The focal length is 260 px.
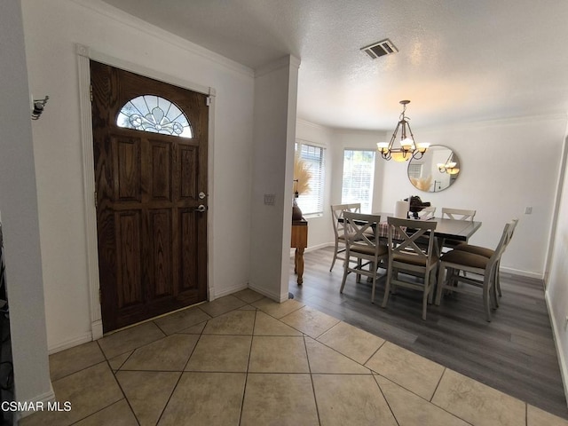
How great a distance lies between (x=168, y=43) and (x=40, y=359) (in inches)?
95.6

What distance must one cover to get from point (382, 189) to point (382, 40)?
3884 mm

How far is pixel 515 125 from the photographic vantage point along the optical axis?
161 inches

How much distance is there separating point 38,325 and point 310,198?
14.1ft

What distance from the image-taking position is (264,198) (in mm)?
2861

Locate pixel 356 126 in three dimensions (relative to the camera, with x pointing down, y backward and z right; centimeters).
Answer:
(-175, -517, 147)

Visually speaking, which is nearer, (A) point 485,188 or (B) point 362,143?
(A) point 485,188

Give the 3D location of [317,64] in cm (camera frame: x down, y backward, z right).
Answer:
(-151, -260, 34)

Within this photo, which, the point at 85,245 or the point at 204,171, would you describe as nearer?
the point at 85,245

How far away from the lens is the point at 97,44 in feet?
6.08

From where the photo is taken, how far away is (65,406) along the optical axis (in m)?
1.42

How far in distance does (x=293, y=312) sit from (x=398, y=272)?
6.34ft

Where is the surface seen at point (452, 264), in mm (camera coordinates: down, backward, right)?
(565, -2824, 1862)

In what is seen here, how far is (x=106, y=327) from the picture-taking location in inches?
81.5

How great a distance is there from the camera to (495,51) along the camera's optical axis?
218 centimetres

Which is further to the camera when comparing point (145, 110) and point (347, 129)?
point (347, 129)

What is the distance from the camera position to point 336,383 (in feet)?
5.49

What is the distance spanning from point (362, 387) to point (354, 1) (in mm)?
2519

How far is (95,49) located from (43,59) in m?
0.33

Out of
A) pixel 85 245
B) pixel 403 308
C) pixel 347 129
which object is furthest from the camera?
pixel 347 129

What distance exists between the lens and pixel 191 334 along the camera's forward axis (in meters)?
2.15

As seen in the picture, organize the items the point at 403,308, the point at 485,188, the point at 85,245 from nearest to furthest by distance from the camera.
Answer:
the point at 85,245 < the point at 403,308 < the point at 485,188

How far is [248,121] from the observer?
288 centimetres
